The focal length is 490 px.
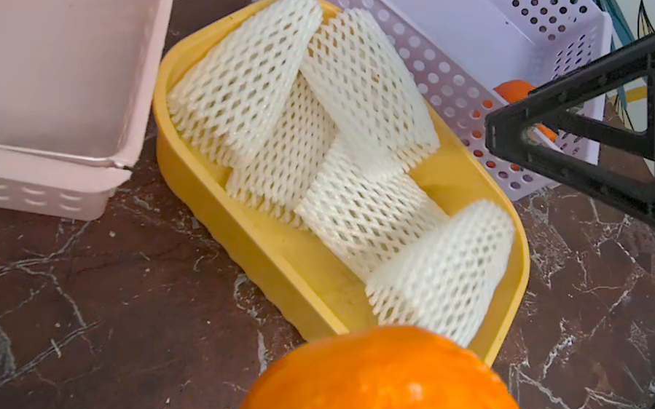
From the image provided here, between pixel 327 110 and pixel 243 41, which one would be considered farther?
pixel 327 110

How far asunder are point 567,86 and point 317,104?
0.193 m

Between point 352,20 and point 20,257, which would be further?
point 352,20

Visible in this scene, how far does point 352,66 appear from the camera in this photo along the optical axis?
0.973 feet

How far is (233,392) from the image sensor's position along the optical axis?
28.3cm

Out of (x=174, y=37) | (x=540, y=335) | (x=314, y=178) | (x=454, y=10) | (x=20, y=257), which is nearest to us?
(x=20, y=257)

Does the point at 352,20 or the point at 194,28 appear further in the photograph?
the point at 194,28

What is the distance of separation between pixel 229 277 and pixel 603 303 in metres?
0.354

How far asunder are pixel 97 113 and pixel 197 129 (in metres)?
0.070

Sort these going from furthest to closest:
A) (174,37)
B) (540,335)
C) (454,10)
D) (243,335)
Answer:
(454,10) → (540,335) → (174,37) → (243,335)

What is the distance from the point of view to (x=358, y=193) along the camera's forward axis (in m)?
0.293

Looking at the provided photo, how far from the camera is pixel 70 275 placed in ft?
0.888

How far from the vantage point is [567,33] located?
53.2 centimetres

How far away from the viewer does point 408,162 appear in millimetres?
298

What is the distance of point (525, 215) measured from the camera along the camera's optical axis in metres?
0.444

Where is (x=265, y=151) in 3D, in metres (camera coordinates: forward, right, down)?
(0.302, -0.036, -0.031)

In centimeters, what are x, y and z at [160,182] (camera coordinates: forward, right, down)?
(30.6, -9.8, -1.4)

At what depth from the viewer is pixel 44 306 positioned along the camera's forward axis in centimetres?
26.1

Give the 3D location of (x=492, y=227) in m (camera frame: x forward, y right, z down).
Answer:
(0.295, 0.103, 0.013)

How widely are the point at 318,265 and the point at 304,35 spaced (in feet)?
0.448

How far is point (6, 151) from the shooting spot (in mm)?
200

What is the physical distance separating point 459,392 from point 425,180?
0.979 ft

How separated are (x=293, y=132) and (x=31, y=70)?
6.01 inches
